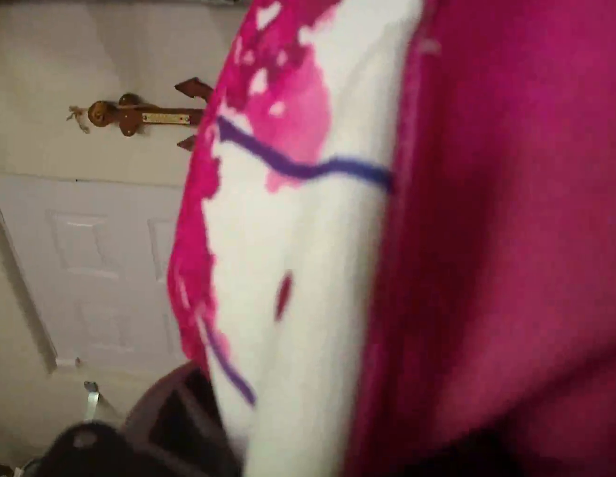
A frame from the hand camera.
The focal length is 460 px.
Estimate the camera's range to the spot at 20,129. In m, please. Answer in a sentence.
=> The spot at 20,129 is at a depth of 0.957 m.
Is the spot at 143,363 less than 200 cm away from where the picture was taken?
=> Yes.
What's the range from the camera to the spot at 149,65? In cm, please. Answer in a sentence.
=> Seen from the camera, the spot at 149,65 lies at a depth of 86.7 cm.
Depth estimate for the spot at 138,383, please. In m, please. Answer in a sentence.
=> Seen from the camera, the spot at 138,383 lies at a depth of 1.573 m.
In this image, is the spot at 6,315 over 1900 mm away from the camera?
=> No.
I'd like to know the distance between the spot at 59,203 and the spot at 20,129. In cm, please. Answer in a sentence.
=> Measured in 3D, the distance from the spot at 59,203 to the spot at 20,129 is 23.0 cm.
